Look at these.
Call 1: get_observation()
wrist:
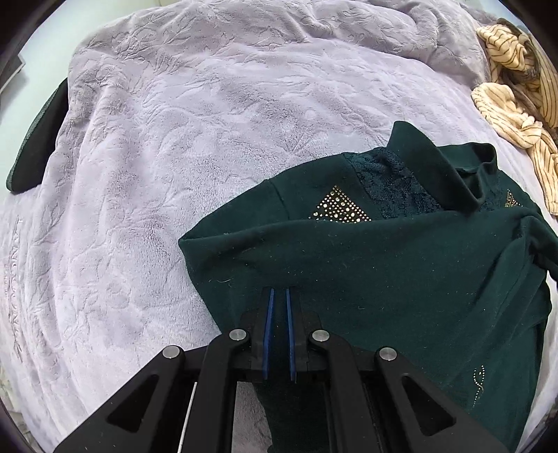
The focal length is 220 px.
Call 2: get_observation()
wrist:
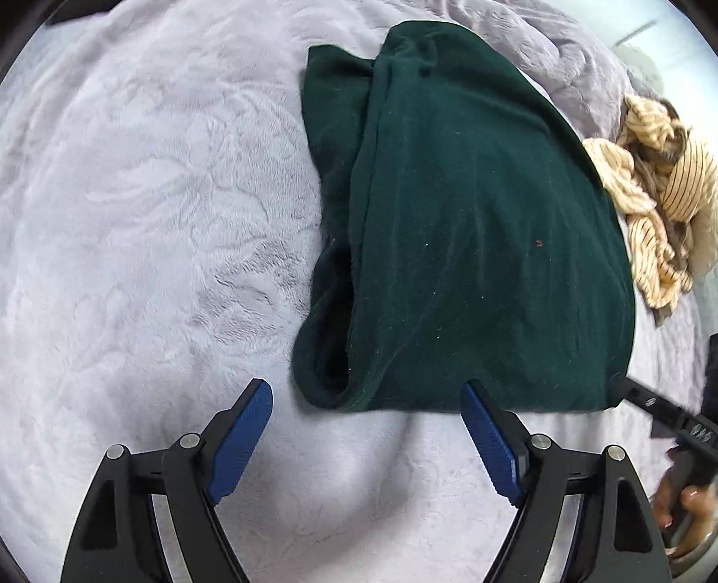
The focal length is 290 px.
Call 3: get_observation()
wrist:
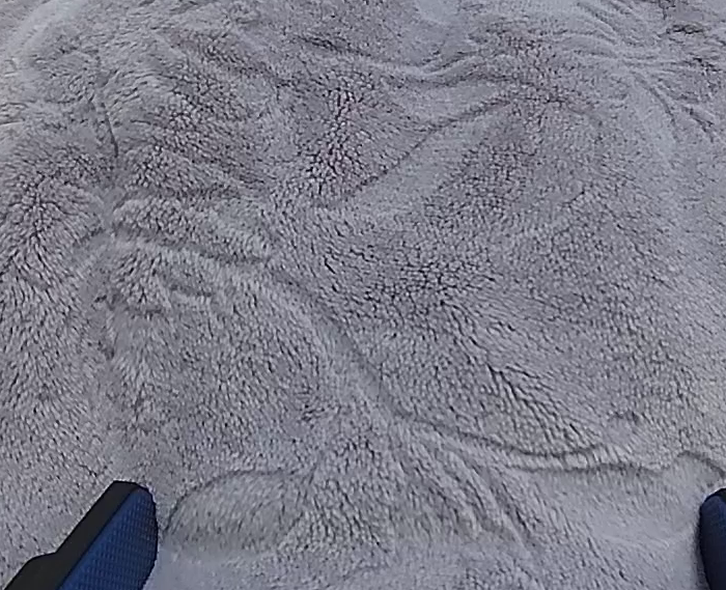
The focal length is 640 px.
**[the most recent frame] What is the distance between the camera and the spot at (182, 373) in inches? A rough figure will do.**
4 inches.

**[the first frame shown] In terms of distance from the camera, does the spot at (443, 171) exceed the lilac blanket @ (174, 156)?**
No.

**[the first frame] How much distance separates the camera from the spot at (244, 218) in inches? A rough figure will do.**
5 inches.

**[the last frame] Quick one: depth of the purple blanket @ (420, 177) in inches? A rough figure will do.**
5 inches.

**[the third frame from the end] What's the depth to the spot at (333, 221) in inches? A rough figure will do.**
5 inches.

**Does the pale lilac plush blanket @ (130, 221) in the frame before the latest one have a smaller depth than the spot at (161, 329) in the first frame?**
Yes.

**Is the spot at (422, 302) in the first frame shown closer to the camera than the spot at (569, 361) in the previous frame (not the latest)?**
Yes.

